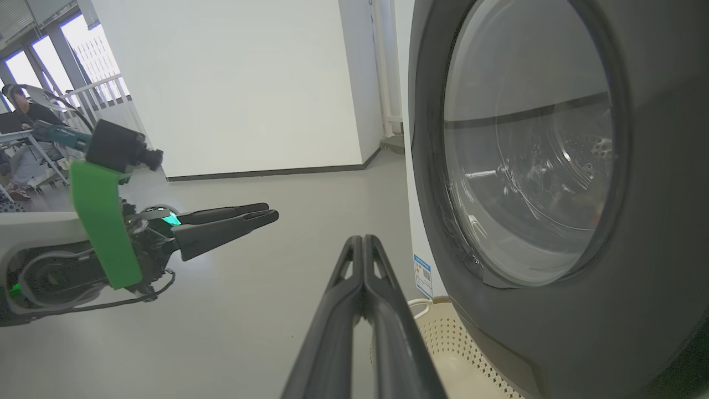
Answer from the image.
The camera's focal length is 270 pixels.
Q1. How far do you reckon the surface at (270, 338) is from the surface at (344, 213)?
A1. 54.9 centimetres or so.

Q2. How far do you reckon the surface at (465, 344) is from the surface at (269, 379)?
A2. 37.7 centimetres or so.

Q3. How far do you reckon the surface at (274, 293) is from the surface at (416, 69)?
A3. 62.1 centimetres or so.

